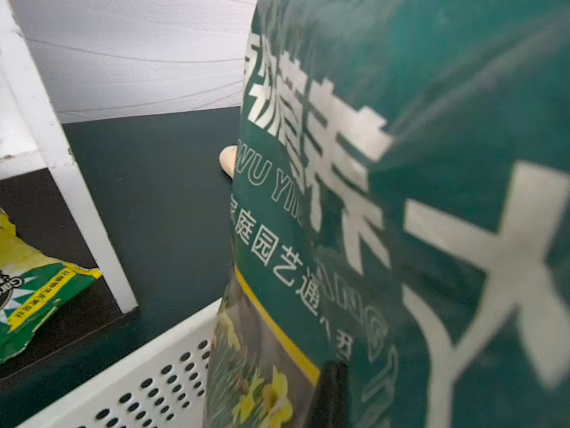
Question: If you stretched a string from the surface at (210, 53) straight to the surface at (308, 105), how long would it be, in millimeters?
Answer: They're about 448 millimeters apart.

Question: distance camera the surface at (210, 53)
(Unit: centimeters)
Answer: Roughly 48.4 centimeters from the viewpoint.

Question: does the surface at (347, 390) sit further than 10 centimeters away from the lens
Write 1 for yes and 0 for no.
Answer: 0

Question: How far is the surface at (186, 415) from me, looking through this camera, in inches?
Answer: 9.1 inches, roughly.

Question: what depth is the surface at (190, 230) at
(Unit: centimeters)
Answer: The surface at (190, 230) sits about 37.6 centimeters away.

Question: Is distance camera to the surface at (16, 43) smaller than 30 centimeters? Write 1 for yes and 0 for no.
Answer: 1

